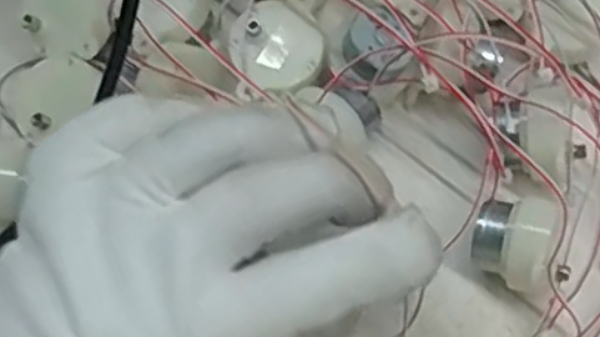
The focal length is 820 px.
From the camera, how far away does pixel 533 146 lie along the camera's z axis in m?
0.263

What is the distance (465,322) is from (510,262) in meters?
0.030

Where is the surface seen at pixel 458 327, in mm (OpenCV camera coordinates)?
(54, 54, 273)

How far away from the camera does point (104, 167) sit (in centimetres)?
23.7

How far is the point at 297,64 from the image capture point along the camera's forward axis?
28.2 centimetres

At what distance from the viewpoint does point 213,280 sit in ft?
0.714

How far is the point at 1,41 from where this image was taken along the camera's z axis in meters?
0.317

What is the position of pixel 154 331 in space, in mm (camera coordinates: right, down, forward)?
(-37, 42, 212)

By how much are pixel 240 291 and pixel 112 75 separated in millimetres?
88

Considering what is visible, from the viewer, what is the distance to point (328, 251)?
221mm

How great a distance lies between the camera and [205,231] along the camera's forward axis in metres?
0.224

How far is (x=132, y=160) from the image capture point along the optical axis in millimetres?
234

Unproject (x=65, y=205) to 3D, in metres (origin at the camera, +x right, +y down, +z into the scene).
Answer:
(-0.065, 0.011, 0.233)

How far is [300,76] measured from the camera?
11.03 inches
